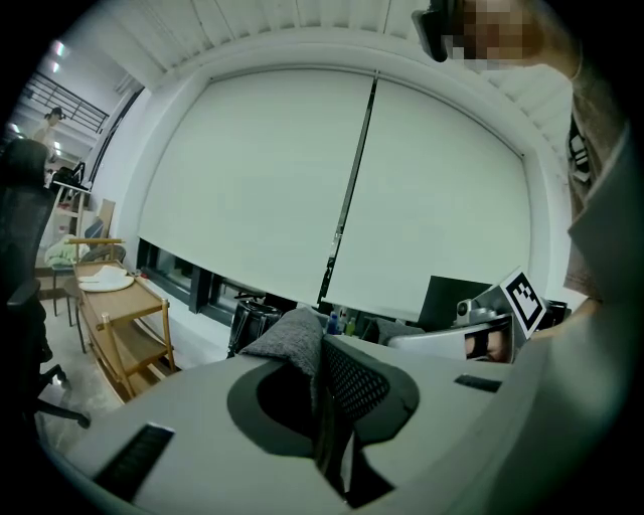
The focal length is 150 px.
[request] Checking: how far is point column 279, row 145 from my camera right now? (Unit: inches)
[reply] I'd say 30.0 in.
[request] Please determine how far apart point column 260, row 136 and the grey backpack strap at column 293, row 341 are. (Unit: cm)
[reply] Somewhere around 113.4 cm.
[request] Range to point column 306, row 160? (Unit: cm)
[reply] Estimated at 75.3 cm.
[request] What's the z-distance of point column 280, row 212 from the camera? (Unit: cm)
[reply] 75.8 cm.
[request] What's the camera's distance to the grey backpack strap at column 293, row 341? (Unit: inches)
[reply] Its depth is about 3.4 in.
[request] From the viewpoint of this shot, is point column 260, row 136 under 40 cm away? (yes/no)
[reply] no
